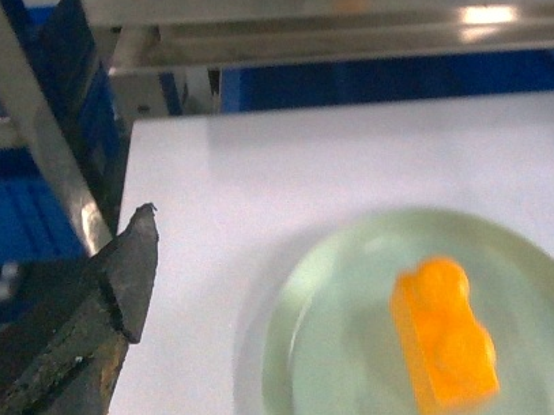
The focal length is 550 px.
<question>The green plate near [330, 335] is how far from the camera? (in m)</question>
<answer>0.290 metres.</answer>
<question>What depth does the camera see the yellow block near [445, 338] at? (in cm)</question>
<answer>24.3 centimetres.</answer>
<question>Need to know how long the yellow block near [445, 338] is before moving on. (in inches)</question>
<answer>2.5 inches.</answer>
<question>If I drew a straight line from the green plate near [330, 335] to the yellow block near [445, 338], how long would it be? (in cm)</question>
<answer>7.1 centimetres.</answer>
